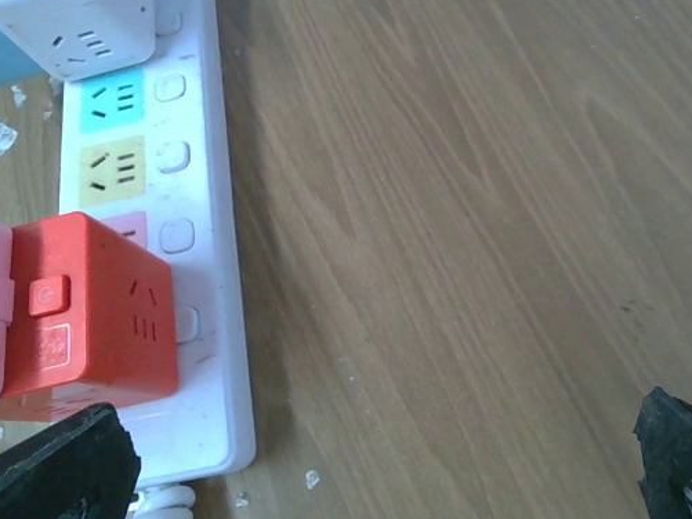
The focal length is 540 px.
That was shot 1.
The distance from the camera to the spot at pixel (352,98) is 29.5 centimeters.
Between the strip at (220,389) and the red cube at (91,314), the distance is 6.5 centimeters.
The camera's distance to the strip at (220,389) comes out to 22.4 centimeters.
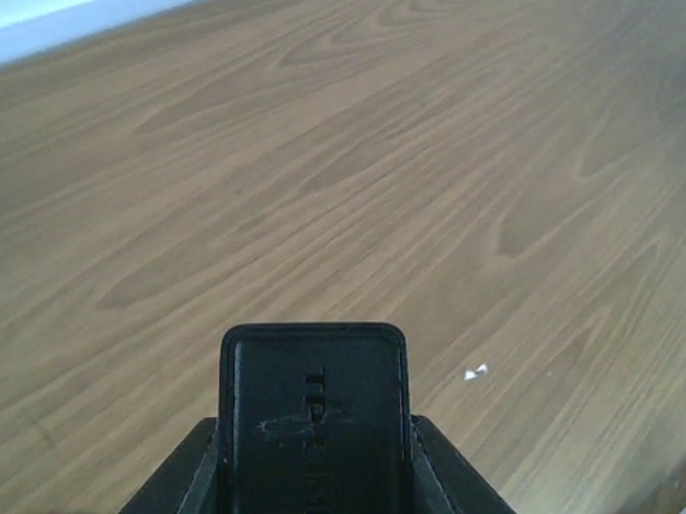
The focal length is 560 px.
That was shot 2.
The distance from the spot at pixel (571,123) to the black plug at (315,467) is 40.5 centimeters.
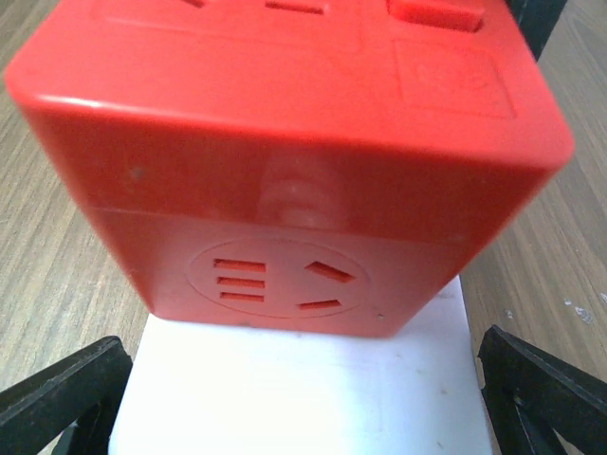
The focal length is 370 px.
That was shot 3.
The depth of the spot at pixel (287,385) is 7.9 centimeters.
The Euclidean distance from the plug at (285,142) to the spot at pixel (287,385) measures 6.0 centimeters.
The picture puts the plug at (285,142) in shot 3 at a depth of 3.6 centimeters.
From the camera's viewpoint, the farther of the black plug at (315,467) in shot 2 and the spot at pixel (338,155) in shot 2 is the spot at pixel (338,155) in shot 2.
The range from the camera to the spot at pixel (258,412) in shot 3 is 7.5 centimeters.
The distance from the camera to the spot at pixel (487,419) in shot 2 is 28.5 centimeters.
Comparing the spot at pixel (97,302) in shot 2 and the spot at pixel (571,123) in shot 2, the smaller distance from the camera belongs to the spot at pixel (97,302) in shot 2.
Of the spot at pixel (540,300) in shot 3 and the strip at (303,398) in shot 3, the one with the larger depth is the spot at pixel (540,300) in shot 3.
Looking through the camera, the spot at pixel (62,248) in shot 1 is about 18.6 centimeters away.
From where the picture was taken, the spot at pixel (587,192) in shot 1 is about 25.6 centimeters away.
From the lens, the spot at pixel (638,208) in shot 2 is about 40.9 centimeters away.
